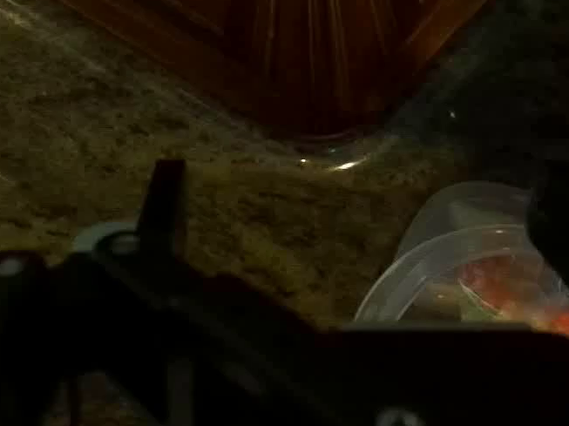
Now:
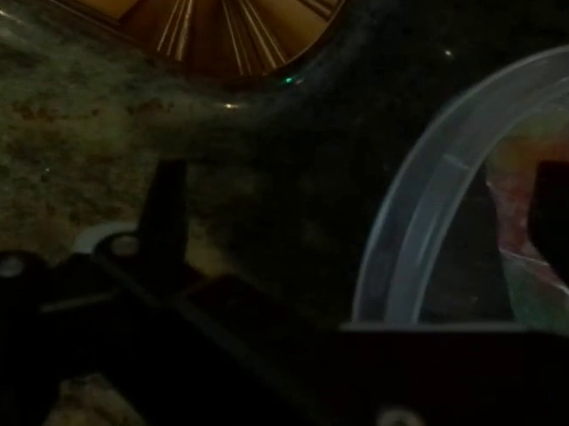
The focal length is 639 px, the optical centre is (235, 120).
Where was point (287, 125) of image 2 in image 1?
[334, 182]
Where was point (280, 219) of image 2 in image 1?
[319, 233]
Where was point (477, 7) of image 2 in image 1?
[475, 133]
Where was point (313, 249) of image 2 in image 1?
[338, 252]
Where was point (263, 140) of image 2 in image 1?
[316, 188]
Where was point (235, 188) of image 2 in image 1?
[293, 212]
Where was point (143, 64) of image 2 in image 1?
[245, 132]
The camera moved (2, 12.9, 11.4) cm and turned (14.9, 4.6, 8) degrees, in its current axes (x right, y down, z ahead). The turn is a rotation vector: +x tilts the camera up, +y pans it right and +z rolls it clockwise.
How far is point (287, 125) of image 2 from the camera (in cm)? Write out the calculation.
Match in image 1: (334, 182)
Lens distortion: small
Without the rotation = (334, 182) rotated by (-14.9, -4.6, -8) degrees = (306, 344)
Shift in y = 344 - 125 = 219 px
Pixels from centre = 344 - 120 = 224 px
Depth = (focal length × move down - pixels from centre × move ahead) / shift = (639 × 12.9 - 224 × 11.4) / 219 = (8243.1 - 2553.6) / 219 = 5689.5 / 219 = 26.0 cm
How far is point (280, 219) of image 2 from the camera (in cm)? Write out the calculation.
Match in image 1: (319, 233)
Lens distortion: small
Without the rotation = (319, 233) rotated by (-14.9, -4.6, -8) degrees = (300, 404)
Shift in y = 404 - 219 = 185 px
Pixels from centre = 404 - 120 = 284 px
Depth = (focal length × move down - pixels from centre × move ahead) / shift = (639 × 12.9 - 284 × 11.4) / 185 = (8243.1 - 3237.6) / 185 = 5005.5 / 185 = 27.1 cm
